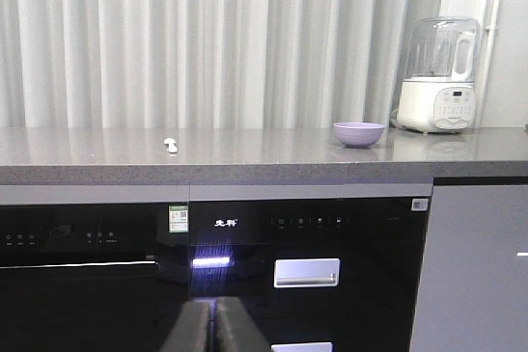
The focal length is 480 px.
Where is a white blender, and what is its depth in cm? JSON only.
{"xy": [436, 100], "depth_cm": 150.3}
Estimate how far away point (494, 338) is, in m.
1.265
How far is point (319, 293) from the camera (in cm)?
115.8
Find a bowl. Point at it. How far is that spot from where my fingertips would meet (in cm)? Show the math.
Where the fingertips would meet: at (210, 328), depth ≈ 12.0 cm
Bowl: at (352, 134), depth ≈ 124.9 cm
Forward = object depth - fingertip depth = 124.9 - 12.0 = 112.9 cm
Right of the fingertips ≈ 37.5 cm
Down from the fingertips ≈ -22.6 cm
Total distance = √(forward² + right² + down²) = √(112.9² + 37.5² + (-22.6)²) = 121.1 cm
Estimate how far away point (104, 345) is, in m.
1.160
